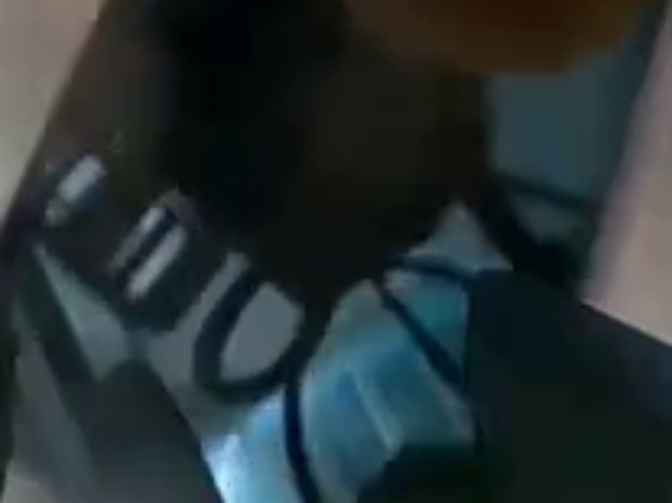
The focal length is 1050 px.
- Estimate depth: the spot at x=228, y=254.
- 14.9cm
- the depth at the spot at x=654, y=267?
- 14.5cm
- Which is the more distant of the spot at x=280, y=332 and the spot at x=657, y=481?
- the spot at x=280, y=332
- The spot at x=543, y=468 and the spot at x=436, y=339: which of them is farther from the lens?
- the spot at x=436, y=339
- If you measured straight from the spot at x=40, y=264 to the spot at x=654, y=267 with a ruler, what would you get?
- 8.4cm
